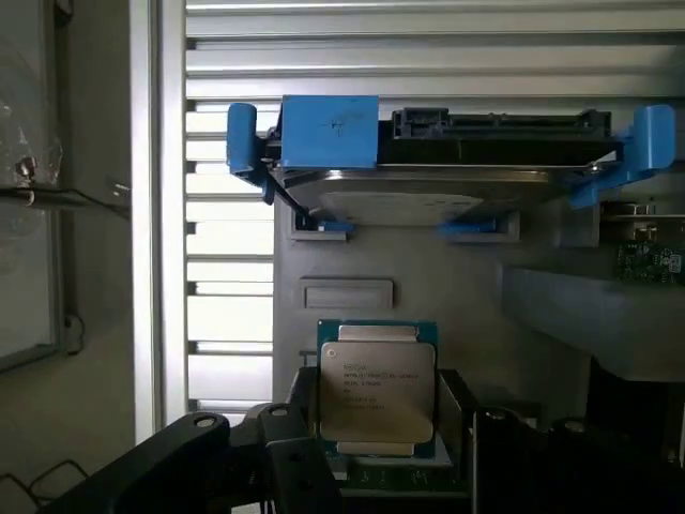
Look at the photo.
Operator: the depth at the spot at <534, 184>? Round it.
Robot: 13cm
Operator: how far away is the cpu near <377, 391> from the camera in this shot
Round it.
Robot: 14cm
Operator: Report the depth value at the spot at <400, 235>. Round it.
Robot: 27cm
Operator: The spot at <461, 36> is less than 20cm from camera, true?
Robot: No
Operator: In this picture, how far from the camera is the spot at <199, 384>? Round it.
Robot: 28cm
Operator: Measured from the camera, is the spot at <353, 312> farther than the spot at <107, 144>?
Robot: No
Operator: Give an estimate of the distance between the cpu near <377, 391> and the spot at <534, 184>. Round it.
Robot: 8cm
